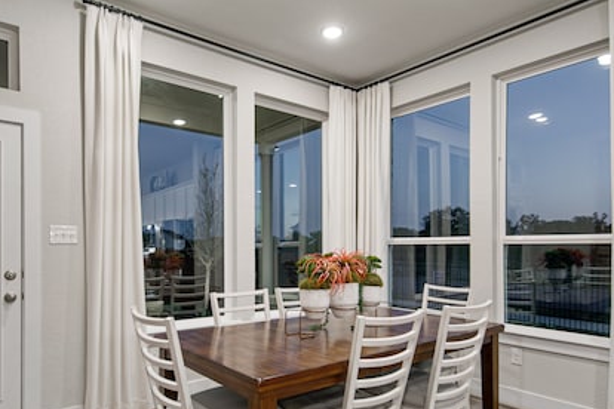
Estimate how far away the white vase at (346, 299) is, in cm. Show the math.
Edges: (344, 283), (344, 316)
Physical span ~ 20.1 cm
Apparent span = 316 - 283 = 33 px
Focal length ~ 440 px
Distance = focal length * physical span / apparent span = 440 * 20.1 / 33 = 268.0 cm
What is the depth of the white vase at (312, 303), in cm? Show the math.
Edges: (299, 301), (330, 301)
Physical span ~ 17.5 cm
Apparent span = 330 - 299 = 31 px
Distance = focal length * physical span / apparent span = 440 * 17.5 / 31 = 248.4 cm
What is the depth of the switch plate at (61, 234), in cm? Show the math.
Edges: (48, 235), (78, 235)
Physical span ~ 20.4 cm
Apparent span = 78 - 48 = 30 px
Distance = focal length * physical span / apparent span = 440 * 20.4 / 30 = 299.2 cm
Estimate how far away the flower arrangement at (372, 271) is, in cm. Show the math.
Edges: (372, 255), (372, 286)
Physical span ~ 20.1 cm
Apparent span = 286 - 255 = 31 px
Distance = focal length * physical span / apparent span = 440 * 20.1 / 31 = 285.3 cm
